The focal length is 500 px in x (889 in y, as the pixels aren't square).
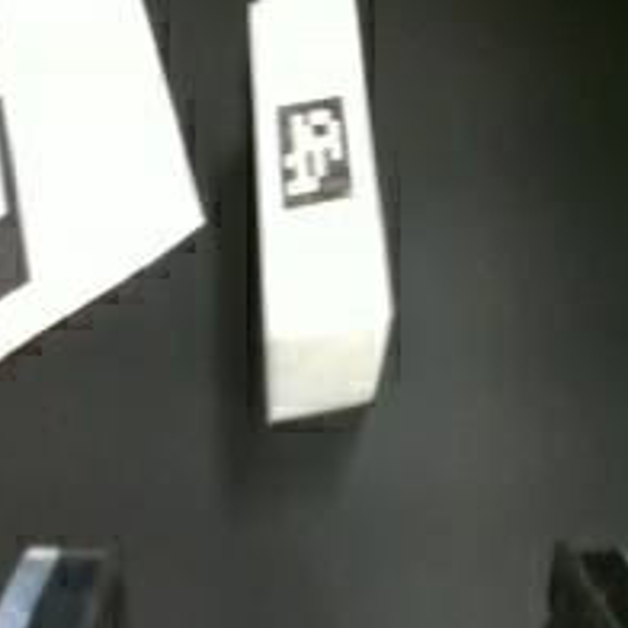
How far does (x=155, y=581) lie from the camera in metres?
0.13

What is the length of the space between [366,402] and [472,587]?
1.52 inches

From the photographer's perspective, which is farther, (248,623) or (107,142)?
(107,142)

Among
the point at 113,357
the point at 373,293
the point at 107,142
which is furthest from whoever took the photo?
the point at 107,142

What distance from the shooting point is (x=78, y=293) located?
0.495 feet

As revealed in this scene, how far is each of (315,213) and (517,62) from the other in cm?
9.8

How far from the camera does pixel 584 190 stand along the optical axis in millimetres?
170

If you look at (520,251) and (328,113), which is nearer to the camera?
(328,113)

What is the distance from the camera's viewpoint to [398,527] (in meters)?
0.14

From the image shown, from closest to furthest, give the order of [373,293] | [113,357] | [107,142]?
[373,293]
[113,357]
[107,142]

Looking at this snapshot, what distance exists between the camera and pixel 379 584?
0.432 feet

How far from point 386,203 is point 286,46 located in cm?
4.4

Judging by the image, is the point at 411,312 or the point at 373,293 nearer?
the point at 373,293

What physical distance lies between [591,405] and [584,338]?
1.3 cm

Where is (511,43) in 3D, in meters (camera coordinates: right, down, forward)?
(0.072, -0.055, 0.187)

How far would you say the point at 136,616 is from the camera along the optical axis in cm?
12.7

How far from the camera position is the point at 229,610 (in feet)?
0.42

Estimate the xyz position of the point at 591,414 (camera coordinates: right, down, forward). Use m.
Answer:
(0.080, 0.016, 0.148)

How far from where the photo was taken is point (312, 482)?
0.14 meters

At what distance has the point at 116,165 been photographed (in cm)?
16.5

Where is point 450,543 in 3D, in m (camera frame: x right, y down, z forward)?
(0.036, 0.034, 0.136)

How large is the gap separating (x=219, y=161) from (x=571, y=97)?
0.12 metres
